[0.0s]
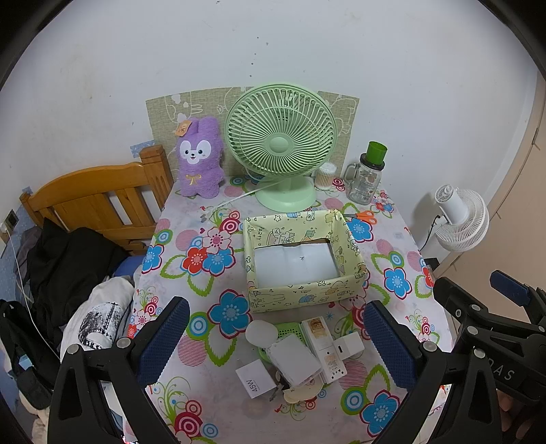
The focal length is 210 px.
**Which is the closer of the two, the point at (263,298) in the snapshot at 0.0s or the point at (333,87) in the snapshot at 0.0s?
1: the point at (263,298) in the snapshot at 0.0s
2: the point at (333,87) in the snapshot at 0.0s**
1: the point at (263,298) in the snapshot at 0.0s

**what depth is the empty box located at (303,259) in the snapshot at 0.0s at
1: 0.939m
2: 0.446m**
2: 0.446m

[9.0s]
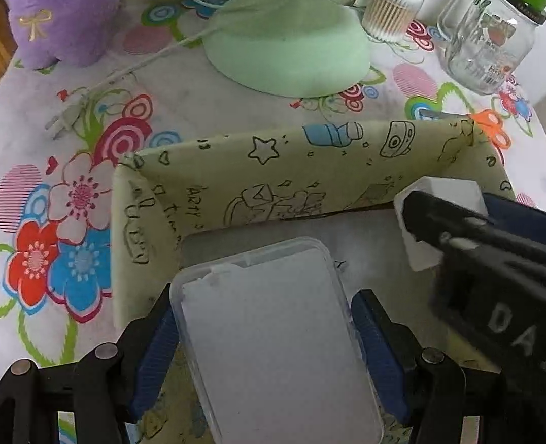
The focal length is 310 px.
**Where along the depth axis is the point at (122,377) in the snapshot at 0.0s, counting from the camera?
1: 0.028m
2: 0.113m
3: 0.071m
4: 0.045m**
4: 0.045m

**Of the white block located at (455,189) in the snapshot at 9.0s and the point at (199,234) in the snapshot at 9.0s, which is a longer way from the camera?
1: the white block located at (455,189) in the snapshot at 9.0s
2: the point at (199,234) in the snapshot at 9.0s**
2: the point at (199,234) in the snapshot at 9.0s

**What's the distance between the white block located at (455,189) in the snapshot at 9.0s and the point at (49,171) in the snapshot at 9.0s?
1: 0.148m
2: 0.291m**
2: 0.291m

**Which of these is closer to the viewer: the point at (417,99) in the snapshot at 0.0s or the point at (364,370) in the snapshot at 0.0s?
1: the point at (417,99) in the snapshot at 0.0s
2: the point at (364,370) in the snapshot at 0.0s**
2: the point at (364,370) in the snapshot at 0.0s

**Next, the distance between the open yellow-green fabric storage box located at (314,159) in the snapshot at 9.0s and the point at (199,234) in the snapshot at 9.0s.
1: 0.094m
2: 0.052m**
1: 0.094m

